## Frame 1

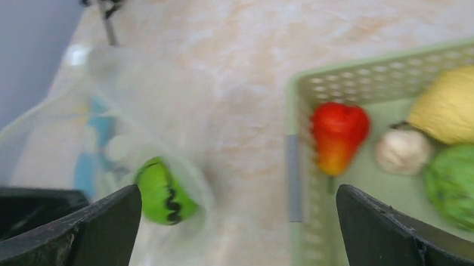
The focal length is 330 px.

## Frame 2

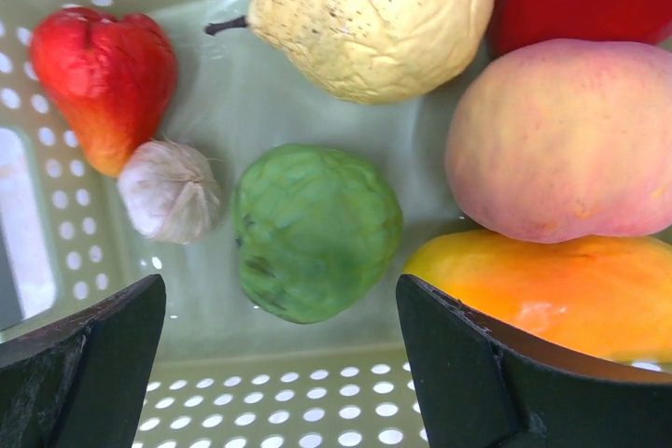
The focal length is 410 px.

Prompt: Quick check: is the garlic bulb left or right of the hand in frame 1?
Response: Right

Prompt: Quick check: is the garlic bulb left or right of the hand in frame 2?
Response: Left

